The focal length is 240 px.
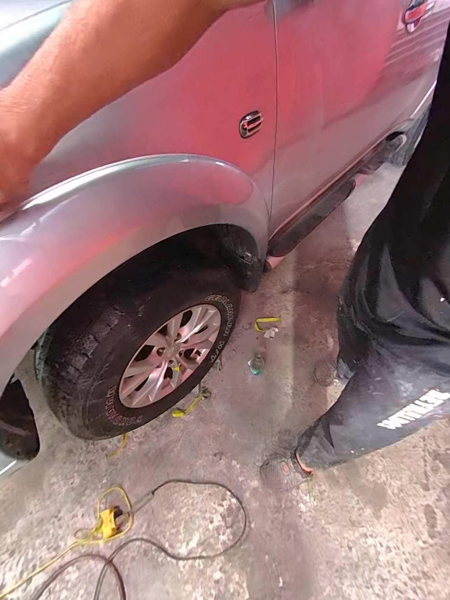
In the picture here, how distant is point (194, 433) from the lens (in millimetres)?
1067

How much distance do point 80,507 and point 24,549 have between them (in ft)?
0.698

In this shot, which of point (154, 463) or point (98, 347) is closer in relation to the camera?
point (98, 347)

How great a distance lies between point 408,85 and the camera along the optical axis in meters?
1.562

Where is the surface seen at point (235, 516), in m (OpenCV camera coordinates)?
(0.040, 0.819, 0.889)

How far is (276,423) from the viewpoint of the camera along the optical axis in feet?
3.509

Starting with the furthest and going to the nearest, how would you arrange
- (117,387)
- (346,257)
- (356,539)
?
(346,257) > (356,539) > (117,387)

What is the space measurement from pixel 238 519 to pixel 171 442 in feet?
1.249

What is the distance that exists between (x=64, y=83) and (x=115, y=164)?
0.529 feet

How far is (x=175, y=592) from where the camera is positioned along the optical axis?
0.784 meters

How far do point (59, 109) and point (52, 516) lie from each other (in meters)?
1.366

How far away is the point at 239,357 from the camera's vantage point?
127.9 centimetres

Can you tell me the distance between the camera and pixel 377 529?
2.813 ft

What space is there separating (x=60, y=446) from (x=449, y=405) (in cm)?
142.8

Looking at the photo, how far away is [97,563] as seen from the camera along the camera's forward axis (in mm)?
837

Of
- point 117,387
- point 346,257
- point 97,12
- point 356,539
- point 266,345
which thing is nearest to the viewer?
point 97,12

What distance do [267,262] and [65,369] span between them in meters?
0.888

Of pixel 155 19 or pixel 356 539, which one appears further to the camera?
pixel 356 539

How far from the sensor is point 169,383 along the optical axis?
104.6cm

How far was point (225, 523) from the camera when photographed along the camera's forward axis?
2.889 feet

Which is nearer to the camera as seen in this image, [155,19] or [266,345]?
[155,19]

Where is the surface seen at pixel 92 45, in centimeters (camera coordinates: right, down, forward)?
(-12.2, -23.3, 21.6)

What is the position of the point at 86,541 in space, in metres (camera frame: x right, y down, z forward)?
(-0.515, 0.898, 0.876)
